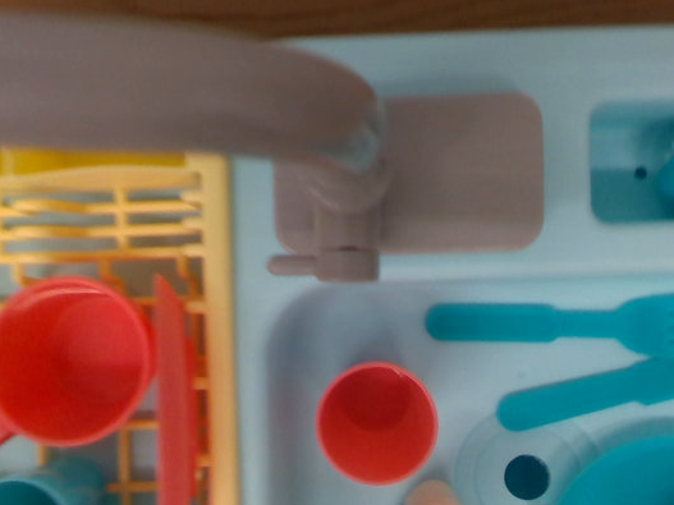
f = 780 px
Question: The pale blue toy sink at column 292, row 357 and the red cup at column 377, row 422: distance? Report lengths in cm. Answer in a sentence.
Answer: Going straight from the pale blue toy sink at column 292, row 357 to the red cup at column 377, row 422 covers 4.7 cm.

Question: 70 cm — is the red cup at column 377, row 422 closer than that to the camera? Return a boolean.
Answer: True

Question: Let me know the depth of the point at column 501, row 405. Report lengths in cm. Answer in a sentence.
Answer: The point at column 501, row 405 lies at roughly 31.5 cm from the camera.

